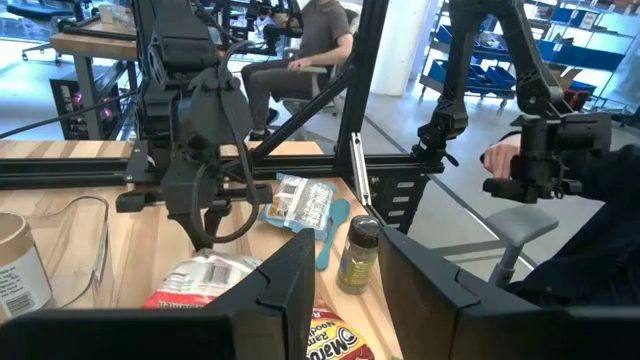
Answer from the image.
In the left-right direction, the tan cylindrical can is displaced from the claw by 30cm left.
In the gripper's forward direction, the gap from the tips to the tan cylindrical can measures 16cm.
In the gripper's frame, the tan cylindrical can sits relative to its pointing line, up or down, at 15cm down.
